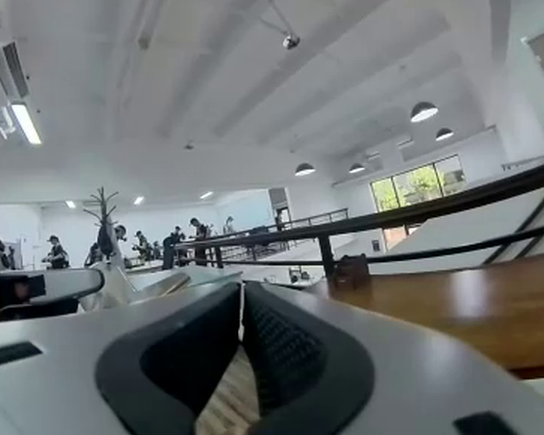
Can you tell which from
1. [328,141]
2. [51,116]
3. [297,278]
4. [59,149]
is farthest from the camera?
[297,278]

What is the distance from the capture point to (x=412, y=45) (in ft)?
10.950

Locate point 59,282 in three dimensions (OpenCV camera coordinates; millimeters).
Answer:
(-197, 72, 162)

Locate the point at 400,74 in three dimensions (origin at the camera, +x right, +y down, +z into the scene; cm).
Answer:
(301.1, -306.1, 415.2)

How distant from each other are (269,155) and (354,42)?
3.971 m

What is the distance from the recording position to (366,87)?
4550 mm

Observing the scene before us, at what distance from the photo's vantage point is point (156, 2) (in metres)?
1.561

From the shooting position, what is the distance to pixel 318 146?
7192mm

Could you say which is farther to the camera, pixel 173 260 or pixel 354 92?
pixel 354 92

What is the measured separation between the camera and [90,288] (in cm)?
18.6

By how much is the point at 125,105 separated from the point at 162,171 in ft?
7.281

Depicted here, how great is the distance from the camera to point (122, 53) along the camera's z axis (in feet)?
6.649

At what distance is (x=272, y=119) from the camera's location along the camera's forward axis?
5.495 m

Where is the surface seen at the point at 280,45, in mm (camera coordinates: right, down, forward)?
(220, -2844, 3123)

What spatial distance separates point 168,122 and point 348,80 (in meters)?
4.232

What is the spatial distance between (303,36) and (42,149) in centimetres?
613.8

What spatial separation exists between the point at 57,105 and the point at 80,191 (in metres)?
2.181

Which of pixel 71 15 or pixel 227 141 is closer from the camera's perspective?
pixel 71 15

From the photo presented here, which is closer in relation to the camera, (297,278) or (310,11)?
(310,11)

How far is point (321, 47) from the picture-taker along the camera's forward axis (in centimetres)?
317.9

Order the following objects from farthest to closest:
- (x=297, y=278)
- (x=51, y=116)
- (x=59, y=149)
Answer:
(x=297, y=278), (x=59, y=149), (x=51, y=116)

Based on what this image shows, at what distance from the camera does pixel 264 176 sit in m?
6.522

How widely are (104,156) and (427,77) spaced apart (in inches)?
321.57
